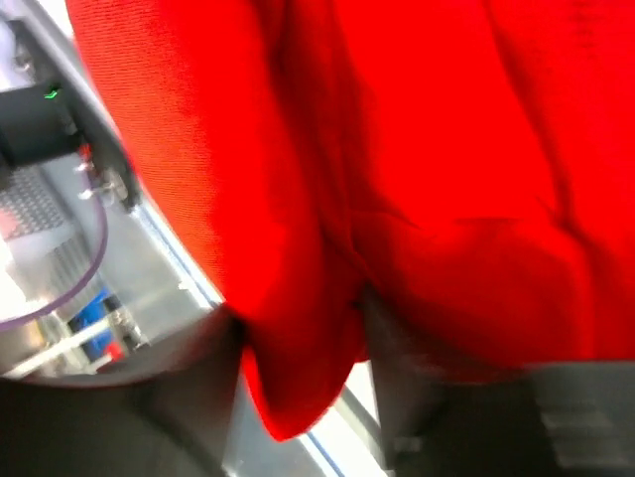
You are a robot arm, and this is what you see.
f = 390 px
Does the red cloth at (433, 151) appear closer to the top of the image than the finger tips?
yes
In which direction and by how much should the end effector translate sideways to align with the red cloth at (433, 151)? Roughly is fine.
right 3 cm
